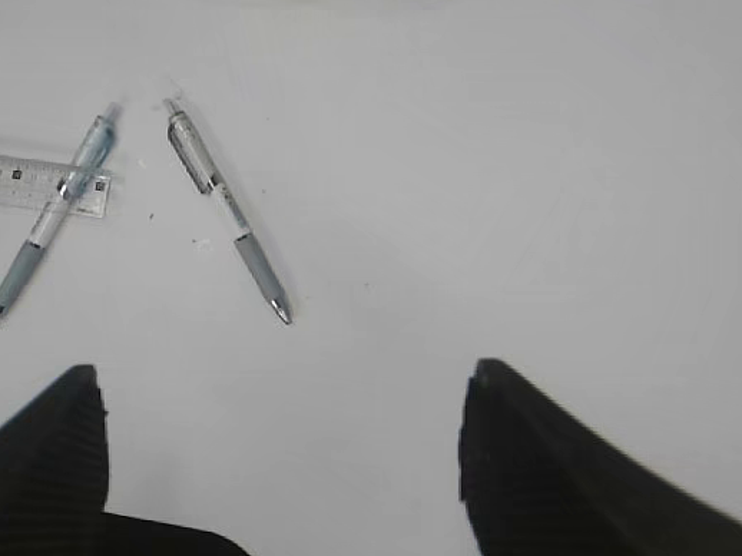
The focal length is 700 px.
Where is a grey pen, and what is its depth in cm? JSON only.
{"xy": [186, 141], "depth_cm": 40.8}
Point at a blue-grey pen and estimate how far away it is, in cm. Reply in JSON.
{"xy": [98, 144], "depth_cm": 41.5}
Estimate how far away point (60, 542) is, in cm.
9.8
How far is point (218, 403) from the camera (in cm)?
39.9
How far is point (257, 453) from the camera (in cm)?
39.4
